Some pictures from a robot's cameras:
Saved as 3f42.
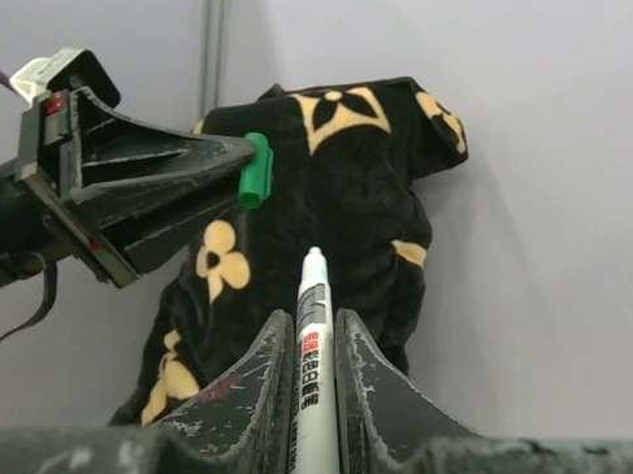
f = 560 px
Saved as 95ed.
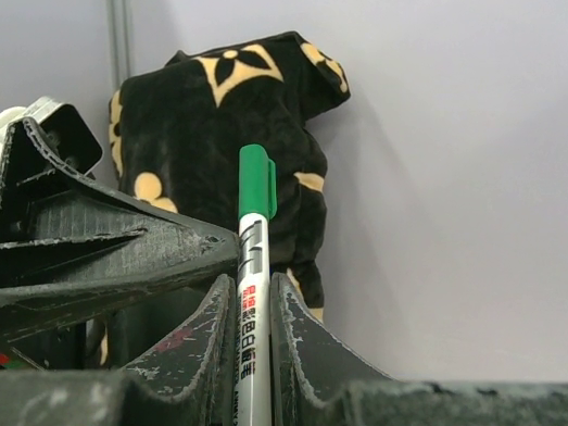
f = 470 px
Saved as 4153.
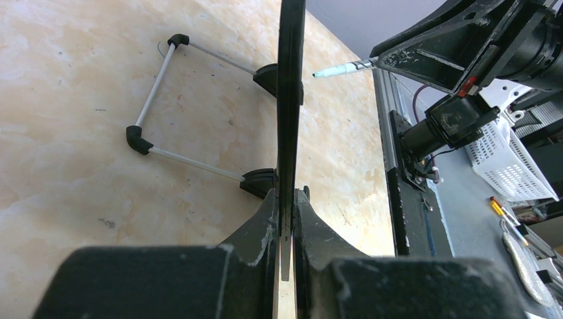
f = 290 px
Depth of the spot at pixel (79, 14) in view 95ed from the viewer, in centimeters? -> 75.6
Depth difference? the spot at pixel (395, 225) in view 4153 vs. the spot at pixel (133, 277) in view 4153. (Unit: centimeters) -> 38.4
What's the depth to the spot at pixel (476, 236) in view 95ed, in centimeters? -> 70.6
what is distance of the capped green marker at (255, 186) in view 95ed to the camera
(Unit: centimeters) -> 16.4
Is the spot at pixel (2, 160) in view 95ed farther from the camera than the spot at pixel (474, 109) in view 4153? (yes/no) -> No.
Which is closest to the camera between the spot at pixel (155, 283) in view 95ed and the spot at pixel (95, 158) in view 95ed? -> spot at pixel (155, 283) in view 95ed
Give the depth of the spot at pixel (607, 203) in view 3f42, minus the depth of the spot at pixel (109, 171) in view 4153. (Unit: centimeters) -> 44.9
